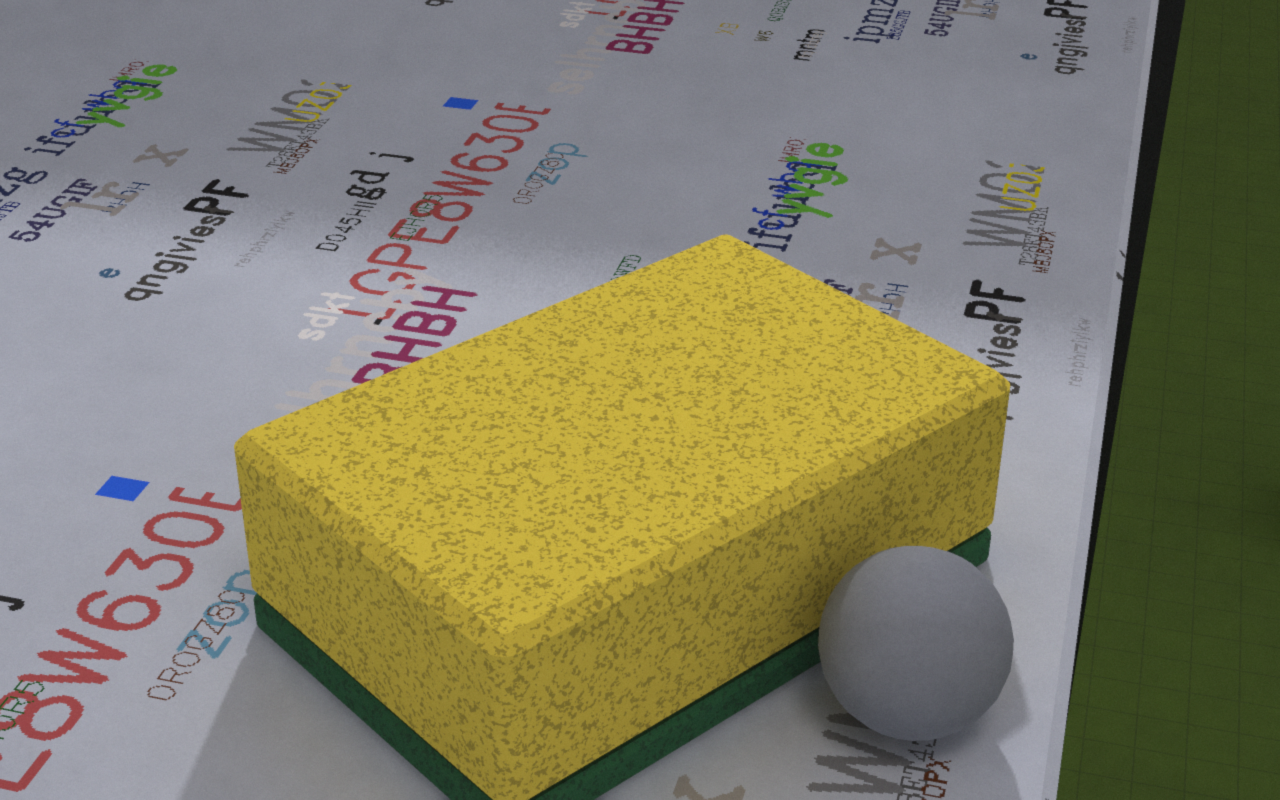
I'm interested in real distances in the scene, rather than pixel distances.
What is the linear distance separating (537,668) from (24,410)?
0.469 feet

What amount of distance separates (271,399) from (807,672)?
11.6 cm

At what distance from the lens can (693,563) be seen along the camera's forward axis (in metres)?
0.25

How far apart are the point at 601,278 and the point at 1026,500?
0.10 metres

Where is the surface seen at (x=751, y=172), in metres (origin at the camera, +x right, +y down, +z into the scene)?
(0.024, -0.050, 0.421)

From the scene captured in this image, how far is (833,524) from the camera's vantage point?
0.877ft

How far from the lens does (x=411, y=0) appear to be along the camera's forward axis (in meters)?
0.51

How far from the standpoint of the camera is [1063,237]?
1.299 ft

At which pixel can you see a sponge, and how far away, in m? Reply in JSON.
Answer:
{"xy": [609, 515], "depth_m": 0.254}

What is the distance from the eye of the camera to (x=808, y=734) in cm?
26.8

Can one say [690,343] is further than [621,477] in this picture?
Yes

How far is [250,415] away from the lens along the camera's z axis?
0.34 meters

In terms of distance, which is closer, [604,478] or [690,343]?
[604,478]

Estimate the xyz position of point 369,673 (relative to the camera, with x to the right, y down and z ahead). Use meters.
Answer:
(-0.037, 0.037, 0.261)

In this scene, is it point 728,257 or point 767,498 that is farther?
point 728,257

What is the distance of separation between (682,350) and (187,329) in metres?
0.12

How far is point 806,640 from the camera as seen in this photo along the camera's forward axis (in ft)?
0.91

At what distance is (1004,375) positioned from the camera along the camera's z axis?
35.0 cm
